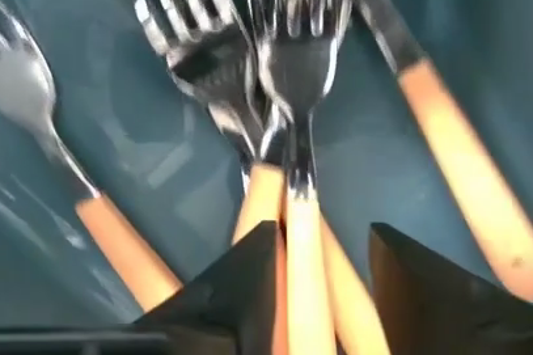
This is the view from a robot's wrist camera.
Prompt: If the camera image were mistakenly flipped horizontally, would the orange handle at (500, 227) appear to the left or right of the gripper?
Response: left

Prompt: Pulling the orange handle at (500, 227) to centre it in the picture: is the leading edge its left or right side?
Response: left

